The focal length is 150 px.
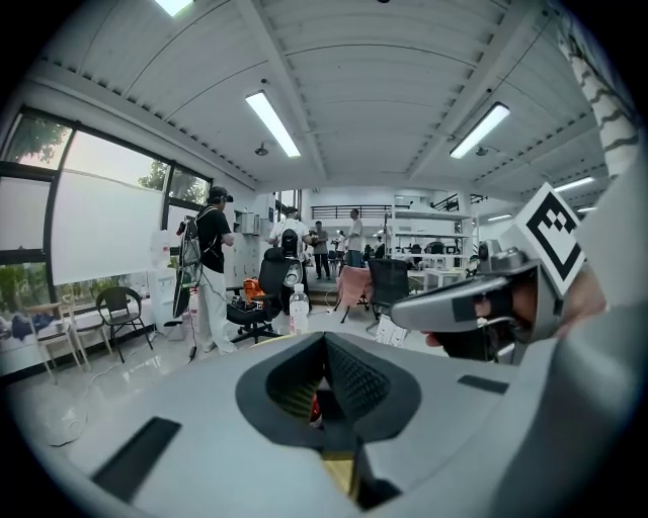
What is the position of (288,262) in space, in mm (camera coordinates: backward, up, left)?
(-1750, -42, 421)

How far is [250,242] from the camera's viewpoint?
306.9 cm

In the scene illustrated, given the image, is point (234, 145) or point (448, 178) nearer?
point (234, 145)

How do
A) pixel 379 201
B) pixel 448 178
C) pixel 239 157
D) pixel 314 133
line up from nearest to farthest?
pixel 314 133 → pixel 239 157 → pixel 448 178 → pixel 379 201

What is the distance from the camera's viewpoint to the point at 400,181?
3.185 metres

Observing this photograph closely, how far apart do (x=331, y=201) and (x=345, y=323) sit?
4802 mm

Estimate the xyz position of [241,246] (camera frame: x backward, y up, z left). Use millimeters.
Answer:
(-2778, 248, 1622)

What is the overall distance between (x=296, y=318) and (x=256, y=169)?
3711mm

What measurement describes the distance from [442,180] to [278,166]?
388.9cm

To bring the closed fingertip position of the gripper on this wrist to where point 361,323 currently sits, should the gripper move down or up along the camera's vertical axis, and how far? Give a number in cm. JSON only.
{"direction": "down", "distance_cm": 92.7}

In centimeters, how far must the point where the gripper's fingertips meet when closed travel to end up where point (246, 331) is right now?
194.9

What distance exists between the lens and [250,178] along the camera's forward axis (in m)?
3.399

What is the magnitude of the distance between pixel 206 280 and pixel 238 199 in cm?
282.6

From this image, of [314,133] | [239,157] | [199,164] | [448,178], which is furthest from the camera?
[448,178]

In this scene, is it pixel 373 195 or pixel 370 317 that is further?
pixel 373 195

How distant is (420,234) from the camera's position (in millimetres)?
2607

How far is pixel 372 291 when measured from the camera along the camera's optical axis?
6.387 feet

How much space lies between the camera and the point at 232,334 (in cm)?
167.5

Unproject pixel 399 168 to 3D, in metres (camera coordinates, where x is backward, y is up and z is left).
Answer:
(-2.934, 2.041, -1.690)

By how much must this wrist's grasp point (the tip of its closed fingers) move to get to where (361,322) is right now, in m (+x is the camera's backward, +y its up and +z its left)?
(-2.110, -0.926, -0.575)

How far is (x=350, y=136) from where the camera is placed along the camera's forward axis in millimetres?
2070

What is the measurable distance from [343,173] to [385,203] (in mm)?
2621

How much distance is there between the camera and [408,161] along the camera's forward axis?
2.608m

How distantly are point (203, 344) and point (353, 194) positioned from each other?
5.900 meters

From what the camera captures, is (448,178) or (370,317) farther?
(448,178)

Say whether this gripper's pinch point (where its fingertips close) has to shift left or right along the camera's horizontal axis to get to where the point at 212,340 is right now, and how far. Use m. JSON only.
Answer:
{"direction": "left", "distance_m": 1.198}

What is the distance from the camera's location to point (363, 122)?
1743 millimetres
